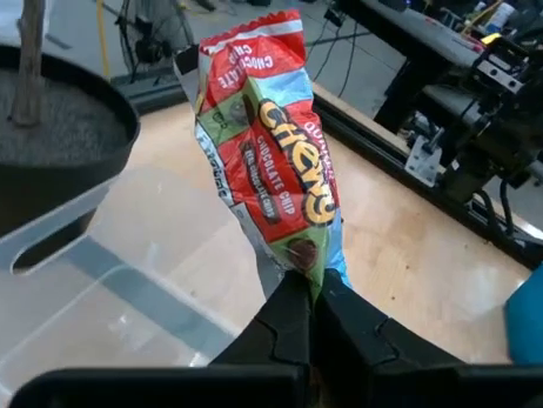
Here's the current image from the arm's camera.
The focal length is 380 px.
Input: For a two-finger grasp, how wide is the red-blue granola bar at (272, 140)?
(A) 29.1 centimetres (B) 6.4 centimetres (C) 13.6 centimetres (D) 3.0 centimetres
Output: (D)
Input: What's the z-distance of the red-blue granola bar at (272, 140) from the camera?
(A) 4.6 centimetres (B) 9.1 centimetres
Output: (B)
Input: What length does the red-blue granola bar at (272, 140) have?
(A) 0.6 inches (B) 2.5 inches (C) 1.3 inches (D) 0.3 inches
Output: (B)
